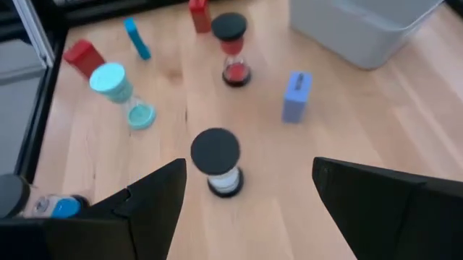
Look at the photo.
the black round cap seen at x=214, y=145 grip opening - 4.4 cm
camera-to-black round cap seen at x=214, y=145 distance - 21.9 cm
